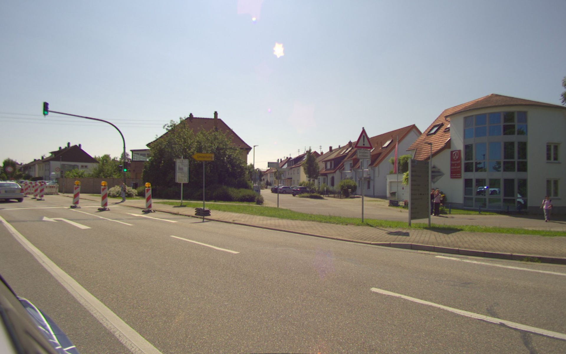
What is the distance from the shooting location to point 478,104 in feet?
85.1

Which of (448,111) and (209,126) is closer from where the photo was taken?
(448,111)

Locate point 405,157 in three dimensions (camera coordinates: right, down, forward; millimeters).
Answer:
(14120, -2039, 32797)

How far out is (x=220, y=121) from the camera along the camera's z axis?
47063mm

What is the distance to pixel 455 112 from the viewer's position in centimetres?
3064

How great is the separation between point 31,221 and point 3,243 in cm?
512

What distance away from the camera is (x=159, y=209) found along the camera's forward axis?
18.3 metres

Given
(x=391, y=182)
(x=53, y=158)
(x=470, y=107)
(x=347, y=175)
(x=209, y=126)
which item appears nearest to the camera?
(x=470, y=107)

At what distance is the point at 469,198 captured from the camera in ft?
80.6

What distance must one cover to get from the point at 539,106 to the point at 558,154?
4.46 metres

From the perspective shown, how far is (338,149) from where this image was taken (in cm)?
6334

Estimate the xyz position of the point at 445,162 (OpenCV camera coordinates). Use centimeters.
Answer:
(1513, -116, 2667)

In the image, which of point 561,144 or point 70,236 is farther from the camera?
point 561,144

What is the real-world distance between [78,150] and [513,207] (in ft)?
283

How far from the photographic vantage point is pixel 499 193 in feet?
76.3

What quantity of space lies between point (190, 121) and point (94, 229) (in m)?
38.2

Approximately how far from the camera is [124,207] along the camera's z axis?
65.0ft

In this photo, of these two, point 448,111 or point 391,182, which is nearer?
point 448,111

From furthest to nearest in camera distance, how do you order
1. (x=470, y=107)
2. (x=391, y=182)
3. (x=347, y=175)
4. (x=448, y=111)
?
(x=347, y=175) > (x=391, y=182) > (x=448, y=111) > (x=470, y=107)

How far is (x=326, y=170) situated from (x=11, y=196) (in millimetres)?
46079

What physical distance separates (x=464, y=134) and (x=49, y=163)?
83735mm

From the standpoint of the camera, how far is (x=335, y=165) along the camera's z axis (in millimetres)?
53196

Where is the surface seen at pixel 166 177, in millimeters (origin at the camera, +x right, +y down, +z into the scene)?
(-12004, 164, 31394)
